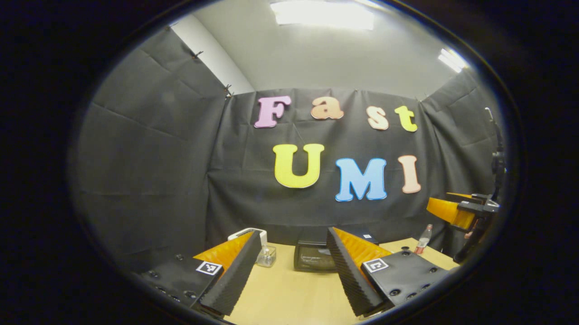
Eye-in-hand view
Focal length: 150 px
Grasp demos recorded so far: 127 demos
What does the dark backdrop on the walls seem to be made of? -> Black fabric
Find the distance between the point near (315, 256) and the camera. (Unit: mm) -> Around 489 mm
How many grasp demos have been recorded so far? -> 127 demos
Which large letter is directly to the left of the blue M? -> The yellow U
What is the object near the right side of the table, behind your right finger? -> It is a small clear bottle with a red label.
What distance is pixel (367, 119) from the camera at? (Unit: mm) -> Around 1014 mm
